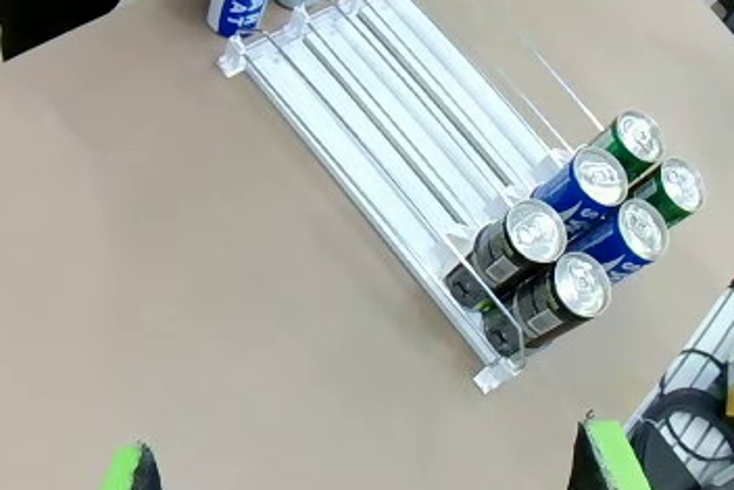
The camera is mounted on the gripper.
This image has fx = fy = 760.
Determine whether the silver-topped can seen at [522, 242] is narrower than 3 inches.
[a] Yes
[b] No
a
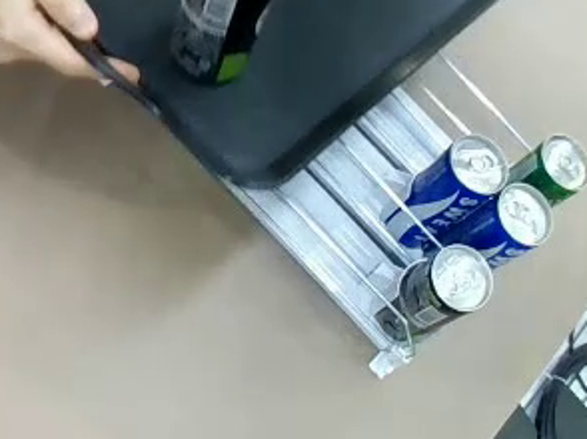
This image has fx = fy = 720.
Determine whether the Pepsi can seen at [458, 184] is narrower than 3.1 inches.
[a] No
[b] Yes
b
